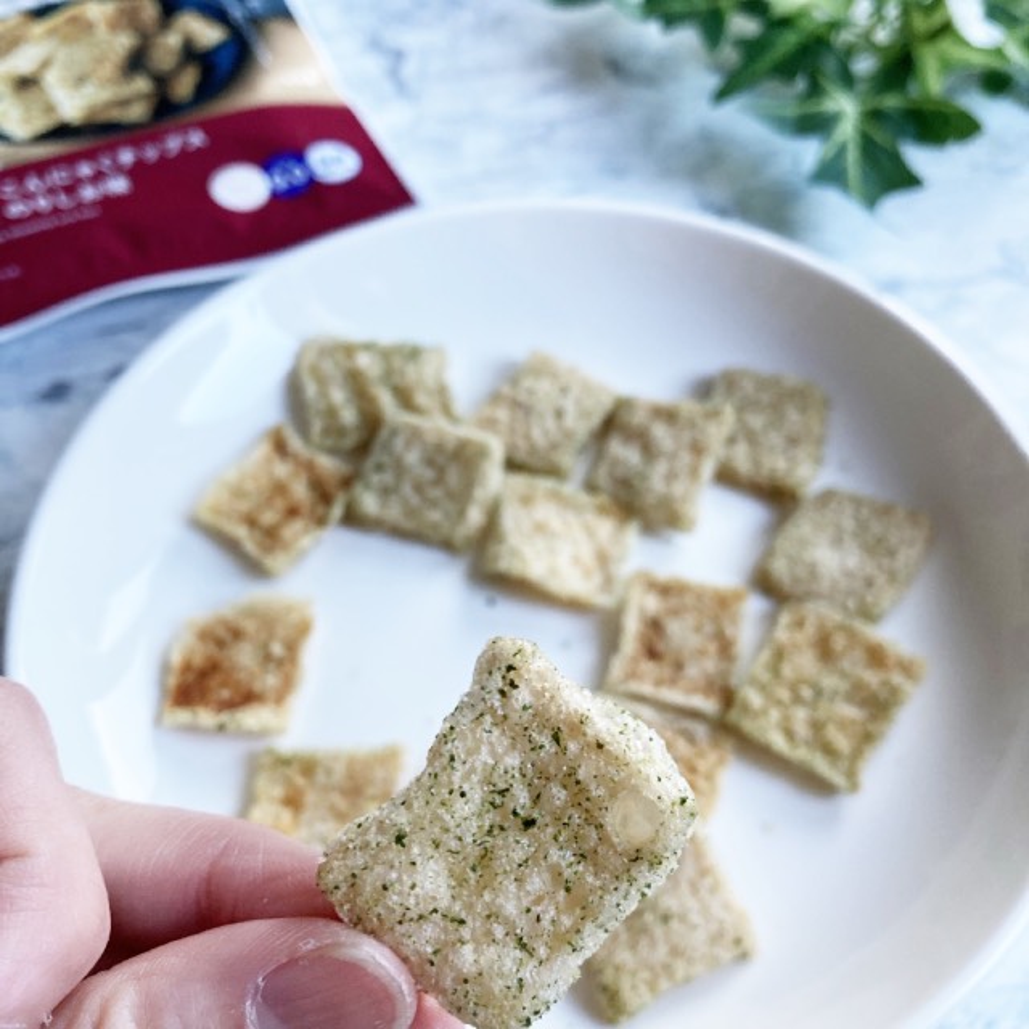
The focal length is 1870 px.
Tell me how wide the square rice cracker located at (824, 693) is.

about 27 mm

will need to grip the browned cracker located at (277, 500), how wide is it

about 26 mm

